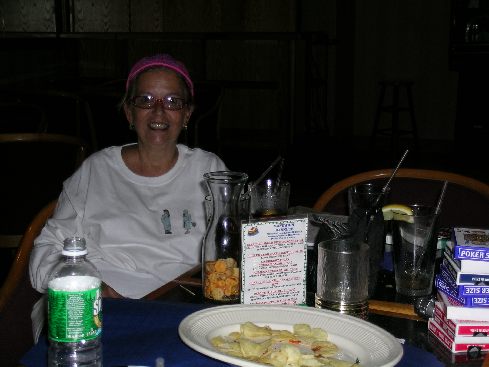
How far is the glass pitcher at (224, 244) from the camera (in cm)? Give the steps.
Edge pixels: (225, 171), (223, 300)
True span ≈ 23.0 cm
Span in the image = √((225 - 223)² + (300 - 171)²) = 129 px
Focal length ≈ 860 px
Depth = focal length · true span / span in the image = 860 · 23.0 / 129 = 153.3 cm
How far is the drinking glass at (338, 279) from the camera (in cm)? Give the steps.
Edge pixels: (341, 240), (342, 313)
True span ≈ 12.2 cm
Span in the image = √((342 - 341)² + (313 - 240)²) = 73 px
Depth = focal length · true span / span in the image = 860 · 12.2 / 73 = 143.7 cm
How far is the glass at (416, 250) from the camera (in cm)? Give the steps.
Edge pixels: (417, 205), (408, 295)
True span ≈ 16.3 cm
Span in the image = √((417 - 408)² + (295 - 205)²) = 90 px
Depth = focal length · true span / span in the image = 860 · 16.3 / 90 = 155.8 cm
